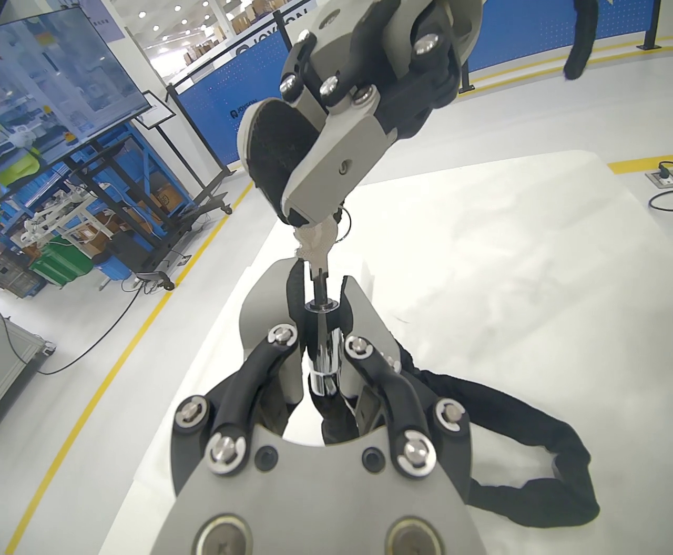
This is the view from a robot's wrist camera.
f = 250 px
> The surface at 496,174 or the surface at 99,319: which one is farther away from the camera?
The surface at 99,319.
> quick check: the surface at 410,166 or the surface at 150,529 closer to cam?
The surface at 150,529.
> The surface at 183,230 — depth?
2.33 m.
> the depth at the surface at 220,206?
2.44 m.
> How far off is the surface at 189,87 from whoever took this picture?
2.65 m.
